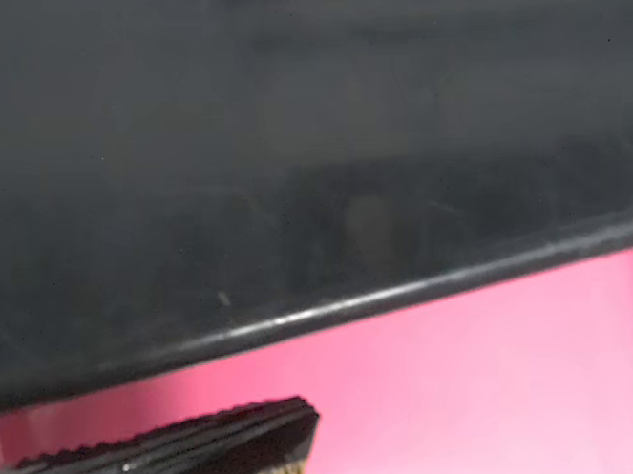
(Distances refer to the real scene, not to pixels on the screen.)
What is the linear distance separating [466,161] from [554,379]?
9.9 centimetres

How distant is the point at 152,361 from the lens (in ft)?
0.287

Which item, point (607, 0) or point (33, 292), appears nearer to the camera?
point (33, 292)

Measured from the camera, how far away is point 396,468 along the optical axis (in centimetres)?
17.5

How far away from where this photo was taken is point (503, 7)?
119 millimetres

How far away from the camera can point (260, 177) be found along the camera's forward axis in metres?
0.099

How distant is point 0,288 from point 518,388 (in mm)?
144

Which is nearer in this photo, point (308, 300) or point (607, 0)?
point (308, 300)

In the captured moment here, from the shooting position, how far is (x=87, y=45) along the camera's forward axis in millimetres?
97

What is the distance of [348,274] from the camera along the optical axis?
0.098m

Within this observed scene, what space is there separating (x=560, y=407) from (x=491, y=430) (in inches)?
0.76

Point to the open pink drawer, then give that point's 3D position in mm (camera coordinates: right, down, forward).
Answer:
(568, 402), at (65, 43, 186)

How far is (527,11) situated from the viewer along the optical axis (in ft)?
0.392

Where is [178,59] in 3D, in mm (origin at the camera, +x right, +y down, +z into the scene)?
(-22, -25, 100)

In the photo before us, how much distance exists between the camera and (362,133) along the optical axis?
0.106 m

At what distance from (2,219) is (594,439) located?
0.163m

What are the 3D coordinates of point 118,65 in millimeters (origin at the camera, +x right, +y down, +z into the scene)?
(-31, -24, 98)
